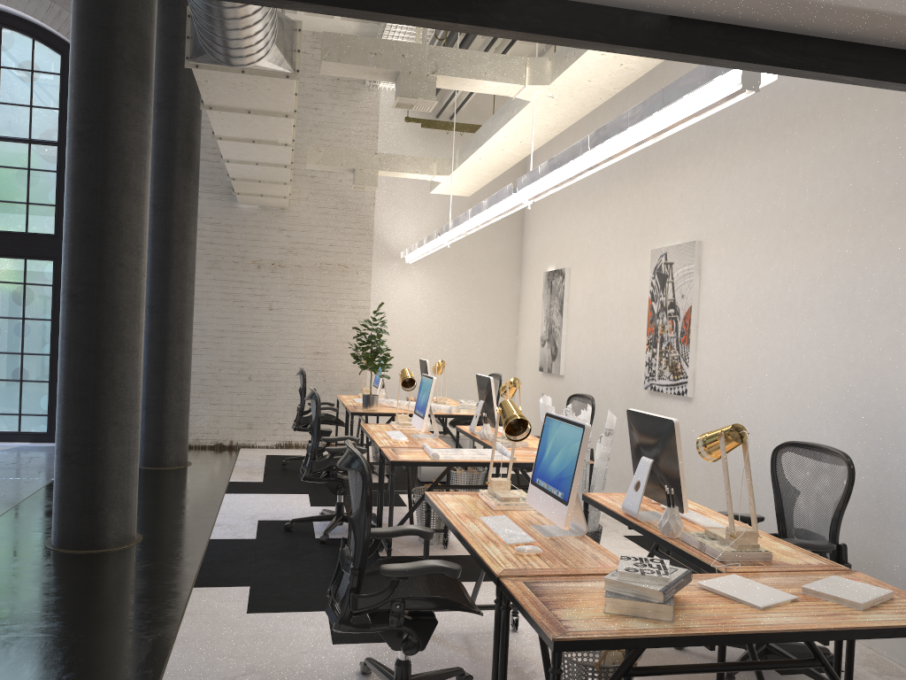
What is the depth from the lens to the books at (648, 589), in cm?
244.3
